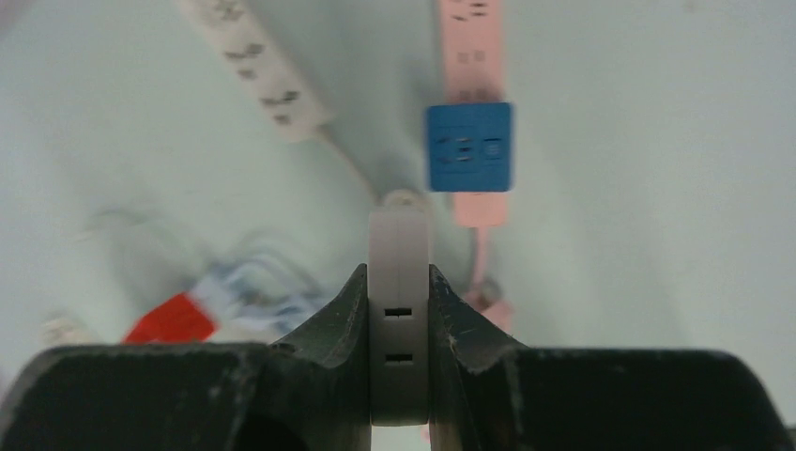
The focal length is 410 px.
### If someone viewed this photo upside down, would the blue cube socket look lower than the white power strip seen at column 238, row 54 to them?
No

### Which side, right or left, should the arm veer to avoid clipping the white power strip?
Right

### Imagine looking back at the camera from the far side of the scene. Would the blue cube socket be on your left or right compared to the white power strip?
Left

